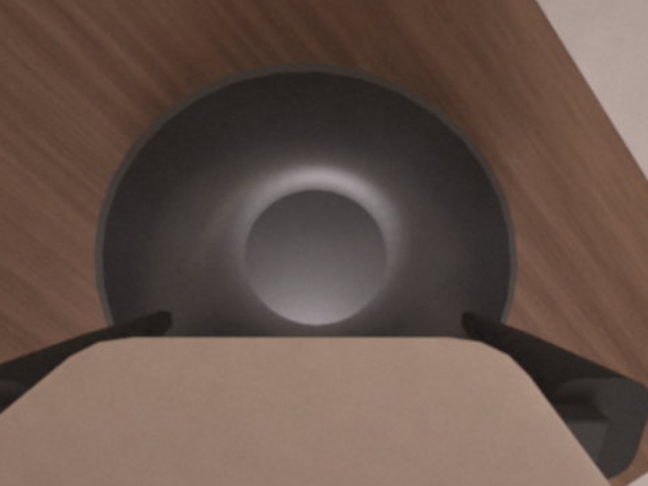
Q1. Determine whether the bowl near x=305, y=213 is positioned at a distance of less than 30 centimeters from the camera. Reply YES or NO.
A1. YES

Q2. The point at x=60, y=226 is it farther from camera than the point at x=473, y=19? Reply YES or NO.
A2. YES

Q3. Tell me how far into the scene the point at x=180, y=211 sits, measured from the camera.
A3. 18.5 centimeters

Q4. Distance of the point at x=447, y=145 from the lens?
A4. 15.8 centimeters

